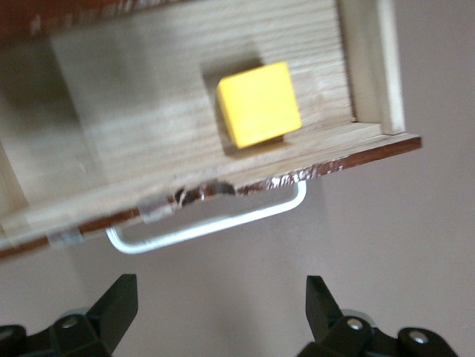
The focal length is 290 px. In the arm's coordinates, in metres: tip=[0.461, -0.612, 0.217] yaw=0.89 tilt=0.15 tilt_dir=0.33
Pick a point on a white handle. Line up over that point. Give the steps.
White handle: at (218, 223)
Where the gripper would land: (210, 200)
Gap right in the picture ≈ 0.004 m
Gap up in the picture ≈ 0.008 m (as if seen from straight overhead; perspective puts the point's pixel below the landing spot)
Picture right, in the arm's axes = (cos(yaw), sin(yaw)) = (cos(0.89), sin(0.89)) = (0.629, 0.777)
Picture up, in the arm's axes = (-sin(yaw), cos(yaw)) = (-0.777, 0.629)
Move = gap right × picture right + gap up × picture up = 0.004 × (0.629, 0.777) + 0.008 × (-0.777, 0.629) = (-0.004, 0.008) m
Goal = tip + move = (0.461, -0.612) + (-0.004, 0.008) = (0.457, -0.604) m
Distance to move = √((-0.004)² + 0.008²) = 0.009 m
Lined up before the move (within 0.02 m)? 0.009 < 0.02, so yes
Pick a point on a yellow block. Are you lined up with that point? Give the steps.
Yellow block: at (256, 98)
Where the gripper would land: (210, 200)
Gap right in the picture ≈ 0.031 m
Gap up in the picture ≈ 0.111 m
Picture right, in the arm's axes = (cos(yaw), sin(yaw)) = (cos(0.89), sin(0.89)) = (0.629, 0.777)
Picture up, in the arm's axes = (-sin(yaw), cos(yaw)) = (-0.777, 0.629)
Move = gap right × picture right + gap up × picture up = 0.031 × (0.629, 0.777) + 0.111 × (-0.777, 0.629) = (-0.067, 0.094) m
Goal = tip + move = (0.461, -0.612) + (-0.067, 0.094) = (0.394, -0.518) m
Distance to move = √((-0.067)² + 0.094²) = 0.115 m
Lined up (within 0.02 m)? 0.115 ≥ 0.02, so no
